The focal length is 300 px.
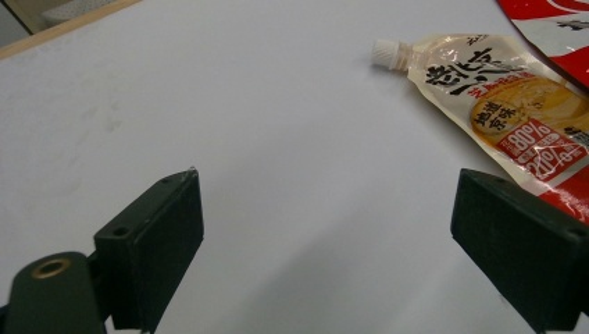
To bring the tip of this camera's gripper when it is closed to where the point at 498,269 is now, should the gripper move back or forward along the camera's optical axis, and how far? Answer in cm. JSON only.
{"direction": "back", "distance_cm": 3.5}

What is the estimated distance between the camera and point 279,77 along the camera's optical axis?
236 mm

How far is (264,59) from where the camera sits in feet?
0.830

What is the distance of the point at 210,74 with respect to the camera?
0.249 m

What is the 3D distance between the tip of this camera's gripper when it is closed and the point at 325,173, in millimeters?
66

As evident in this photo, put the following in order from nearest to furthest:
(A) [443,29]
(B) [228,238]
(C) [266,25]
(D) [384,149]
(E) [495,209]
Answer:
1. (E) [495,209]
2. (B) [228,238]
3. (D) [384,149]
4. (A) [443,29]
5. (C) [266,25]

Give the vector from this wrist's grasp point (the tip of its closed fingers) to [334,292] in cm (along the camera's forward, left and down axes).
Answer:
(2.5, -0.9, 5.1)

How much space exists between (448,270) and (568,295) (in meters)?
0.081

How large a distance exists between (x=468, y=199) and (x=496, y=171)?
9.9 centimetres

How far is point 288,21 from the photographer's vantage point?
28.4 centimetres

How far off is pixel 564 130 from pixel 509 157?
0.028m

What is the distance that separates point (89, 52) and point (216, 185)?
225 millimetres

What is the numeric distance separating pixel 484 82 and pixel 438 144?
0.052m

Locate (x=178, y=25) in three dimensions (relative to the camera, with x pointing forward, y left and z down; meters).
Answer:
(0.303, 0.118, -0.143)

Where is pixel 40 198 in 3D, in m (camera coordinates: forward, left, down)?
(0.192, 0.163, 0.020)

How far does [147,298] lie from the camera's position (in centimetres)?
6.7

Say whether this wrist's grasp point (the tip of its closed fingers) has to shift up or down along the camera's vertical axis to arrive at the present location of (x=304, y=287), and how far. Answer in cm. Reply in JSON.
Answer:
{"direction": "down", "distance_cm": 4.9}

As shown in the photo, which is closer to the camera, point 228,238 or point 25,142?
point 228,238

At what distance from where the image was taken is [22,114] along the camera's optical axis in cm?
24.5

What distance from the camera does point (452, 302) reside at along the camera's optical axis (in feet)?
0.430

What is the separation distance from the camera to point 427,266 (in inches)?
5.55

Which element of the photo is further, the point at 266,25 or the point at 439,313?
the point at 266,25

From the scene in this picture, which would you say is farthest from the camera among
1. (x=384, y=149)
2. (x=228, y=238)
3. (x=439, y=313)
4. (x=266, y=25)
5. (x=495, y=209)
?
(x=266, y=25)

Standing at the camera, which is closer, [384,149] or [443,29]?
[384,149]

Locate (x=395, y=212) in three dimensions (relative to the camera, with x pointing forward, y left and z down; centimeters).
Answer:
(15.9, -5.3, 2.4)

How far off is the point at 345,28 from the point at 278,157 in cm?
15.0

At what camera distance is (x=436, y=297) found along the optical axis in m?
0.133
